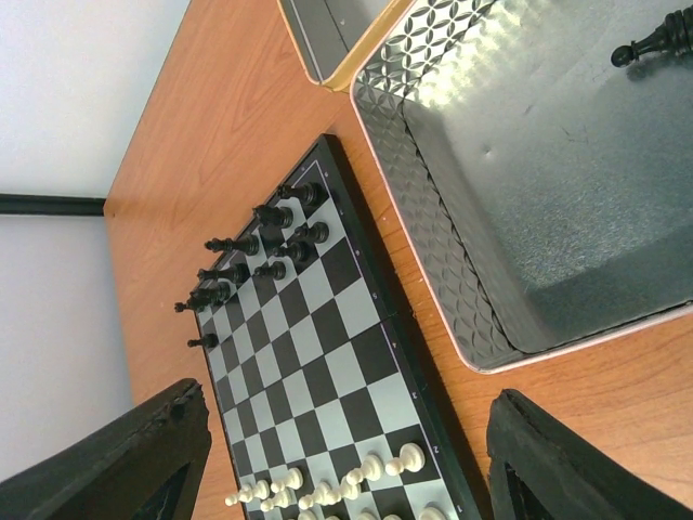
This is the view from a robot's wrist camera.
(1) Estimate the distance from the camera to pixel [444, 402]. (Unit: millimetres) Roughly is fine. Write numbers in words.
Solution: Two hundred forty-seven millimetres.
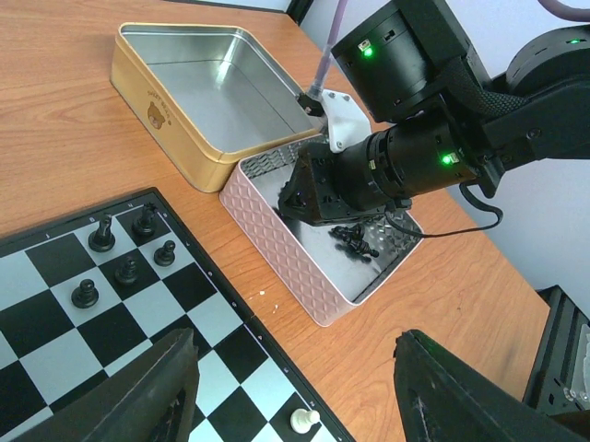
(2) Estimate the distance from the camera to pixel [479, 382]. (Unit: millimetres) Roughly is fine. Write numbers in words.
Solution: Sixty-two millimetres.
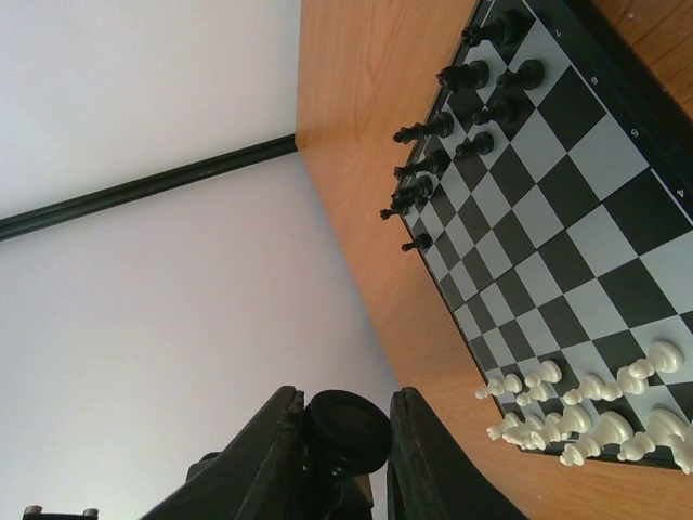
(3) Estimate the distance from the camera to pixel [321, 179]. (Unit: millimetres) Roughly is fine. Write numbers in words.
Solution: Seven hundred ninety-five millimetres.
